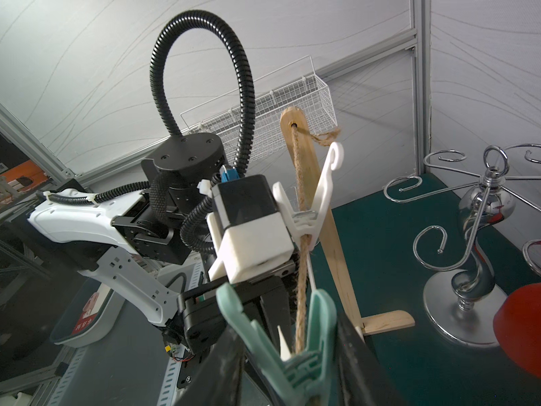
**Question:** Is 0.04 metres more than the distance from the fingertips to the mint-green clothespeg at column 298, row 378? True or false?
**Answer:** True

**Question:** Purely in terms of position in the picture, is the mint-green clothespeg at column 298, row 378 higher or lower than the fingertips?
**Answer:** Lower

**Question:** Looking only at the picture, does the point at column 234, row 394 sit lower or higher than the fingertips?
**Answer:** Lower

